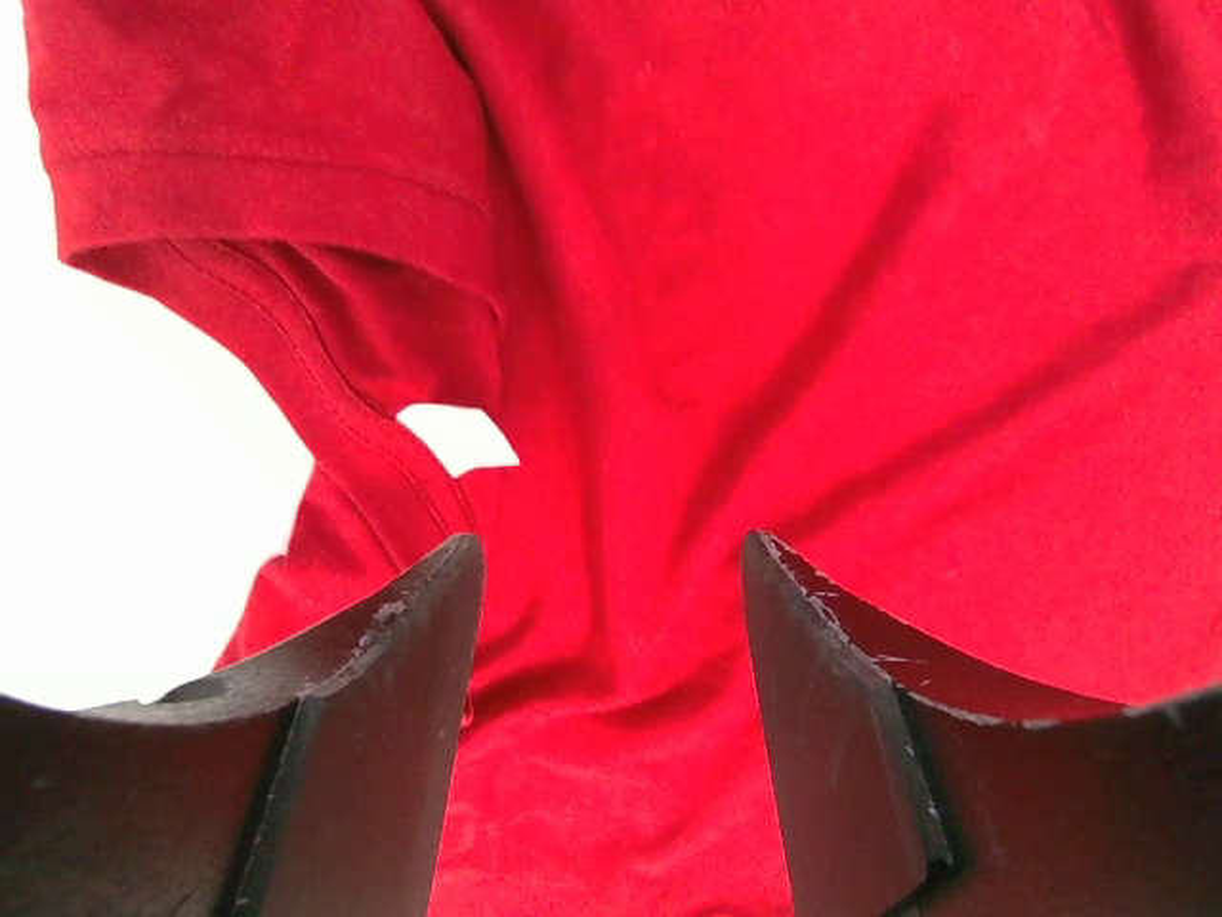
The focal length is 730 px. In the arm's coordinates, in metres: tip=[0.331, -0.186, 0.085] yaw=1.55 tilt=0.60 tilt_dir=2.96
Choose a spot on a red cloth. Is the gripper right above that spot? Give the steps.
Red cloth: pixel (850, 277)
Spot straight below the gripper: (594, 455)
Offset right in the image ≈ 0.074 m
Offset up in the image ≈ 0.050 m
Image right, in the arm's axes = (cos(yaw), sin(yaw)) = (cos(1.55), sin(1.55)) = (0.021, 1.000)
Image up, in the arm's axes = (-sin(yaw), cos(yaw)) = (-1.000, 0.021)
Move = offset right × image right + offset up × image up = 0.074 × (0.021, 1.000) + 0.050 × (-1.000, 0.021) = (-0.048, 0.075) m
New position = tip + move = (0.331, -0.186) + (-0.048, 0.075) = (0.283, -0.111) m
Distance to move = √((-0.048)² + 0.075²) = 0.089 m
Lined up (within 0.02 m)? 0.089 ≥ 0.02, so no
